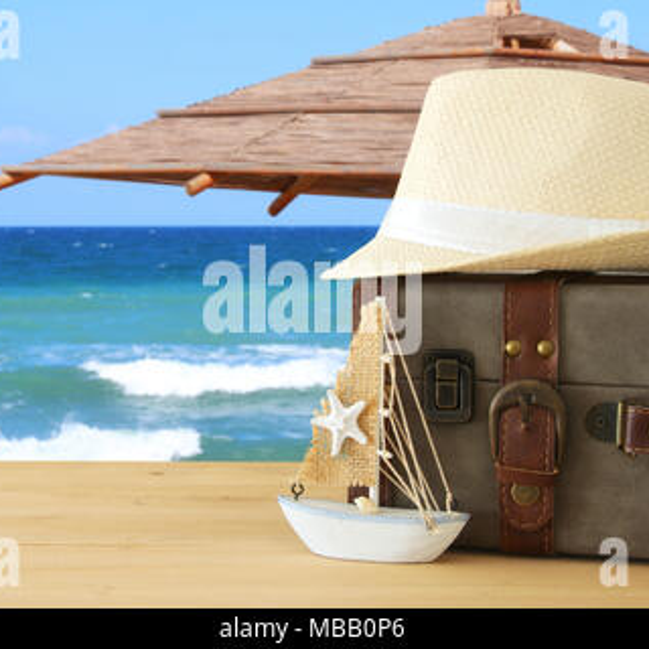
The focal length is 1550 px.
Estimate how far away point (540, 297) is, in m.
0.900
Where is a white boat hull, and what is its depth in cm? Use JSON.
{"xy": [370, 532], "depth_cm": 90.9}
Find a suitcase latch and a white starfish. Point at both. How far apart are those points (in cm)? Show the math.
Suitcase latch: at (449, 386), depth ≈ 91.7 cm
White starfish: at (341, 422), depth ≈ 91.4 cm
Offset across the image ≈ 6.7 cm
Depth offset = 91.7 - 91.4 = 0.3 cm
Total distance = sqrt(offset across the image^2 + depth offset^2) = sqrt(6.7^2 + 0.3^2) = 6.7 cm
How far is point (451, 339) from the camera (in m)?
0.919
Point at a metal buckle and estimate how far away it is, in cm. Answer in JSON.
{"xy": [526, 402], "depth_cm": 89.6}
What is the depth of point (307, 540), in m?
0.935
